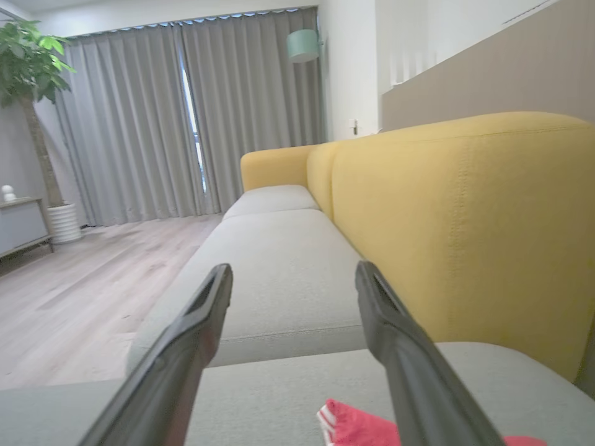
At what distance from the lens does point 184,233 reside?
2828 mm

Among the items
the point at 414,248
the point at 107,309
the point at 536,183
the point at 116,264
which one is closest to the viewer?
the point at 536,183

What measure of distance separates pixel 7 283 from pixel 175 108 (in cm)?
233.0

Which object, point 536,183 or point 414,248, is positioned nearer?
point 536,183

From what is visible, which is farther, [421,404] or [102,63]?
[102,63]

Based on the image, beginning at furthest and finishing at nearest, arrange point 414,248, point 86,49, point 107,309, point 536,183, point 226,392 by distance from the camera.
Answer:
1. point 86,49
2. point 107,309
3. point 414,248
4. point 536,183
5. point 226,392

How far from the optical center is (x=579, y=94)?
56.8cm

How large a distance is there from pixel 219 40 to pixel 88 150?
1.890m

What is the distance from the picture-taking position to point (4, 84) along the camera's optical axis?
249.3cm

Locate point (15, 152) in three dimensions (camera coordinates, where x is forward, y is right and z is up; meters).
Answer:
(2.685, -2.561, 0.645)

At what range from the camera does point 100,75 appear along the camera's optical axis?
3294 millimetres

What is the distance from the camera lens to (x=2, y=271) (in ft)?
7.192

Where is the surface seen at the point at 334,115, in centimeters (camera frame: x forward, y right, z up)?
(297.8, 34.5, 101.1)

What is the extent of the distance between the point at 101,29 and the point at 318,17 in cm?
224.2

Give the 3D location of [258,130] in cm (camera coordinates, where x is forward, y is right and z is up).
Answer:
(352.2, -44.7, 103.9)

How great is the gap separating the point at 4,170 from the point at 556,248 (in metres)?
3.631

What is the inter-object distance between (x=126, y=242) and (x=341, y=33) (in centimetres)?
247.4

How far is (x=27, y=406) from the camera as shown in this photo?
35.7 centimetres

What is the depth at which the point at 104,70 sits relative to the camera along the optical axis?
328.9cm

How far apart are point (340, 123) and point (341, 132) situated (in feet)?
0.236

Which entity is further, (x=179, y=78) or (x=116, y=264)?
(x=179, y=78)

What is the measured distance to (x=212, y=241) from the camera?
3.771 feet

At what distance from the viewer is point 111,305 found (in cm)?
145.2
